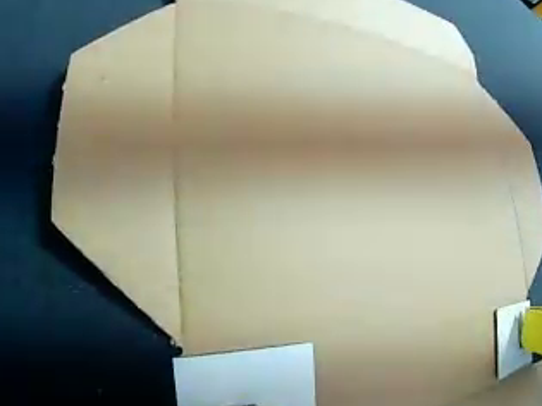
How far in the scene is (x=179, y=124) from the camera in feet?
0.374

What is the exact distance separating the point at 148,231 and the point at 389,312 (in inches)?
3.37

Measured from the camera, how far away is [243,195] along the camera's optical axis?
0.375 feet

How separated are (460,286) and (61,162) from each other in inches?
6.15

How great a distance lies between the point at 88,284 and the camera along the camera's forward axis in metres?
0.092

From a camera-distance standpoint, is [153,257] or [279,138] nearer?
[153,257]

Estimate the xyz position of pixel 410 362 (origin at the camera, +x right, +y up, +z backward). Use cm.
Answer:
(5.3, -5.6, -11.8)

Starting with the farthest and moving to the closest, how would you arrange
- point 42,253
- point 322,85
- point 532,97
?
1. point 532,97
2. point 322,85
3. point 42,253

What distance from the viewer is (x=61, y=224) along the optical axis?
9.1 centimetres

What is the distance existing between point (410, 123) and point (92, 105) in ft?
0.424

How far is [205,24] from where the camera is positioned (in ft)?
0.434

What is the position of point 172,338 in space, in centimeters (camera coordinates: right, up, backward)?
(-2.7, -3.7, -9.3)

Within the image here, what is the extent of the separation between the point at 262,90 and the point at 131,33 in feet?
0.177

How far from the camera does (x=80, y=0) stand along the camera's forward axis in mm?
124

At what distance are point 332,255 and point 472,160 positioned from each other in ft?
0.342

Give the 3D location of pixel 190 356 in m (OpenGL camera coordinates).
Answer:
(-0.023, -0.043, -0.093)

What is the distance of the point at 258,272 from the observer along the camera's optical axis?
10.8 centimetres

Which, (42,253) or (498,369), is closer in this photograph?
(42,253)

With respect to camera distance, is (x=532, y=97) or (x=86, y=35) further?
(x=532, y=97)

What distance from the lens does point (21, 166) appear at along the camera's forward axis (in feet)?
0.313

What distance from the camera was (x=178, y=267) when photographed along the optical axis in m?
0.100

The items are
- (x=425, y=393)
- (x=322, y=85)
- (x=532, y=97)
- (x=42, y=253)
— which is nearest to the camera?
(x=42, y=253)

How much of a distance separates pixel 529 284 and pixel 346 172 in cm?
12.7
